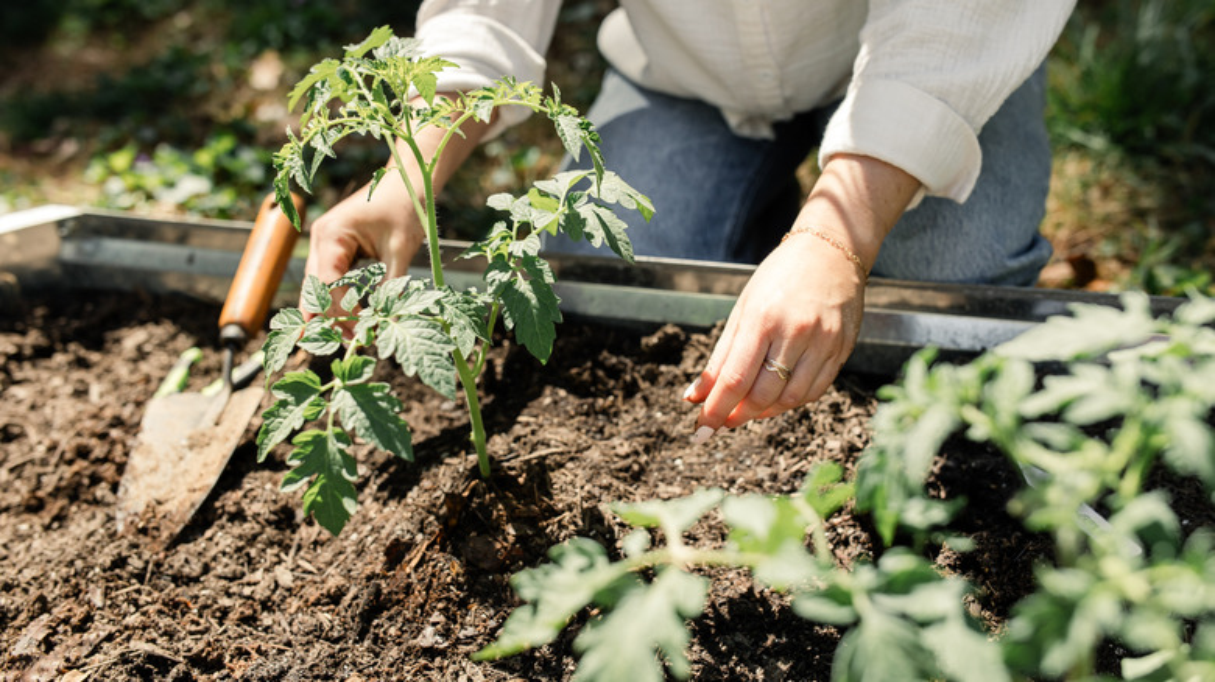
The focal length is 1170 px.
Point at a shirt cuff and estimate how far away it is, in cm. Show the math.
Position in the image: (907, 137)
Edge pixels: (840, 108), (979, 168)
Span in the image = sqrt((979 - 840)^2 + (168 - 108)^2) = 151 px
Actual span ≈ 10.2 cm
Distance = focal length * actual span / span in the image = 1170 * 10.2 / 151 = 79.0 cm
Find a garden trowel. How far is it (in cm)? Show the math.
Position in the image: (214, 411)
Edge pixels: (145, 533), (298, 200)
Span in the image = sqrt((298 - 145)^2 + (533 - 200)^2) = 366 px
Actual span ≈ 27.9 cm
Distance = focal length * actual span / span in the image = 1170 * 27.9 / 366 = 89.2 cm
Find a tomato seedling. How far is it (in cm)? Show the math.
Position in the image: (407, 302)
Edge pixels: (318, 517), (505, 78)
Span in the image = sqrt((505 - 318)^2 + (517 - 78)^2) = 477 px
Actual span ≈ 27.1 cm
Distance = focal length * actual span / span in the image = 1170 * 27.1 / 477 = 66.5 cm
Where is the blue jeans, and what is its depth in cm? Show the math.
Position in the image: (767, 190)
Edge pixels: (584, 162), (1042, 214)
Span in the image = sqrt((1042 - 584)^2 + (214 - 162)^2) = 461 px
Actual span ≈ 40.9 cm
Distance = focal length * actual span / span in the image = 1170 * 40.9 / 461 = 103.8 cm
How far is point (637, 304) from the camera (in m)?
0.896
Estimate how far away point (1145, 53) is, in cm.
127.0
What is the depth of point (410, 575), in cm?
75.9
